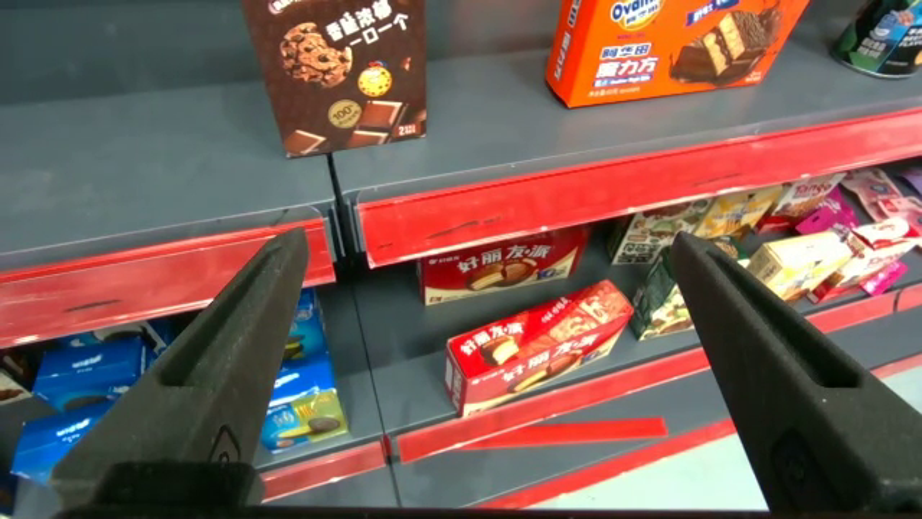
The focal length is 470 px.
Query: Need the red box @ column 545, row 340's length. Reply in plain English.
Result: Measured end to end, the red box @ column 545, row 340 is approximately 10.1 inches.
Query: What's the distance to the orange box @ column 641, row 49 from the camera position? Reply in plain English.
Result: The camera depth at the orange box @ column 641, row 49 is 11.9 inches.
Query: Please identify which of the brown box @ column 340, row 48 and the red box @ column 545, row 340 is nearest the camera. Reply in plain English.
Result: For the brown box @ column 340, row 48 versus the red box @ column 545, row 340, closer to the camera is the brown box.
